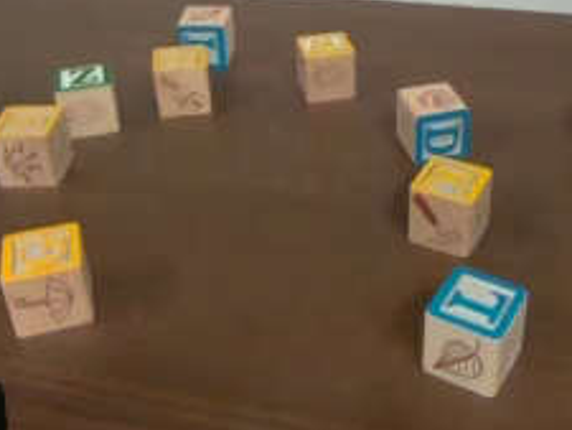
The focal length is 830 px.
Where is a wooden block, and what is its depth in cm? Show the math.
Location: (479, 306)
Opposite edges: (454, 382), (491, 279)
Size in the image = √((491 - 454)² + (382 - 279)²) = 109 px
Physical size ≈ 4.0 cm
Depth = focal length × physical size / size in the image = 830 × 4.0 / 109 = 30.5 cm
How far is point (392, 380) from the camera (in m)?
0.314
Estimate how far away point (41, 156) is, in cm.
41.2
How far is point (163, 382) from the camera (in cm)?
31.2
